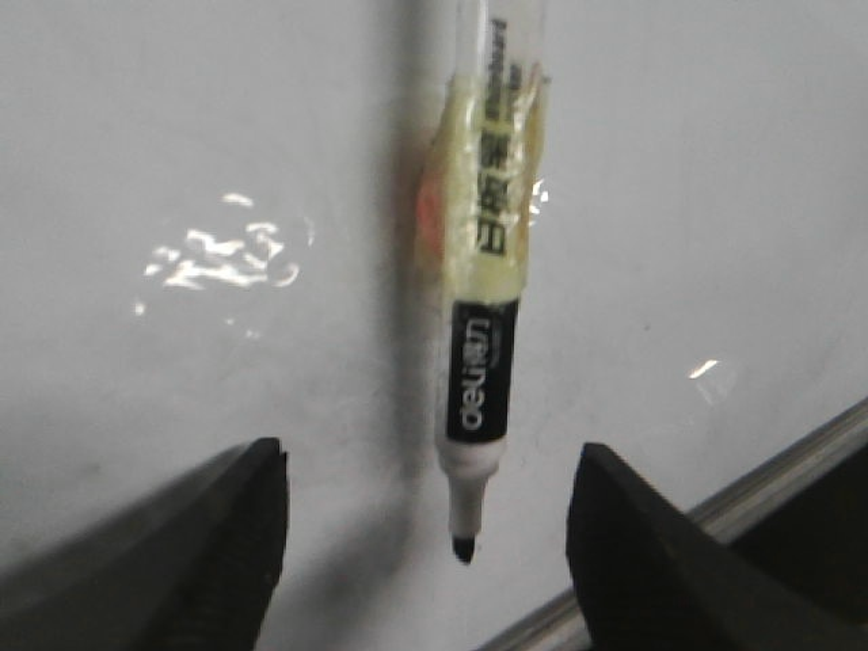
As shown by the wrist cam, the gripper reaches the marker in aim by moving up.
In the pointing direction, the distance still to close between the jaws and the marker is 16 millimetres.
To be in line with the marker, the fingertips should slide 8 millimetres right.
